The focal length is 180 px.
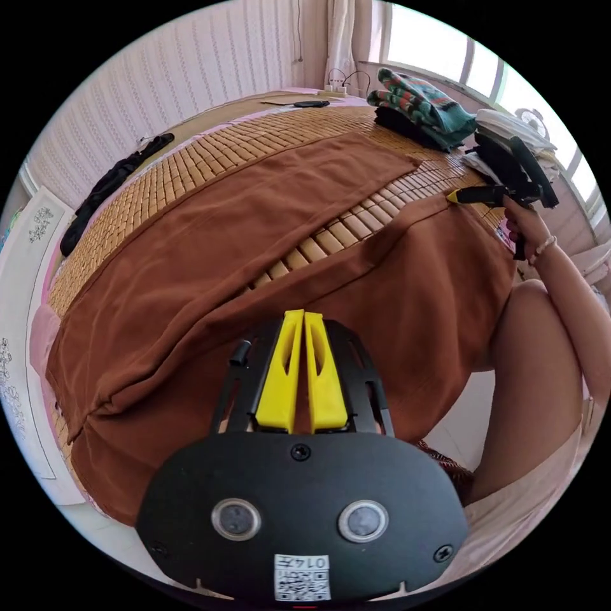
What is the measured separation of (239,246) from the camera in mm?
202

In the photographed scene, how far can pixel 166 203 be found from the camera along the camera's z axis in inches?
9.99

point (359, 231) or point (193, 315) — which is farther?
point (359, 231)

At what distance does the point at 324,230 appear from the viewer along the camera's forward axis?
8.38 inches

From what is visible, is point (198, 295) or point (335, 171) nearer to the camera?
point (198, 295)

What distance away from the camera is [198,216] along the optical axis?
22.8cm

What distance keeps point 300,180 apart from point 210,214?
0.152 m

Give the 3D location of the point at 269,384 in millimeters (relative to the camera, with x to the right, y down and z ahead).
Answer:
(-17, 31, 73)

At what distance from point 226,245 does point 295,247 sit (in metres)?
0.088

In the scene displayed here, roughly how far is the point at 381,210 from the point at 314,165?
15.4 centimetres

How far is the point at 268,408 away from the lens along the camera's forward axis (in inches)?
2.51

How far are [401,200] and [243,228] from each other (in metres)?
0.244

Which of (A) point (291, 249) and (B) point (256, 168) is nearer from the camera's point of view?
(A) point (291, 249)

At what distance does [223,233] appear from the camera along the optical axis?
0.694 feet

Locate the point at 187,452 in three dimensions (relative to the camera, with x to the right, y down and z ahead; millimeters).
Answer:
(-40, 47, 40)

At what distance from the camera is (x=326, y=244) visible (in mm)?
205

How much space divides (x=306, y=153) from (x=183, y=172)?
0.300 metres

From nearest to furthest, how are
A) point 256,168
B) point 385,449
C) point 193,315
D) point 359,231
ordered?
point 385,449 < point 193,315 < point 359,231 < point 256,168

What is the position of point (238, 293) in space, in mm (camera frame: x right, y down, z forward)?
(-74, -21, 185)

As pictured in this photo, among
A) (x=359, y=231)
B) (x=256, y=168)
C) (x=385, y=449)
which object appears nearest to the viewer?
(x=385, y=449)

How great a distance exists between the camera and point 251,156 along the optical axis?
28.6cm

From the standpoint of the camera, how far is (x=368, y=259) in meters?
0.192

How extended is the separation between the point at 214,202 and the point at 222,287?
0.576 ft
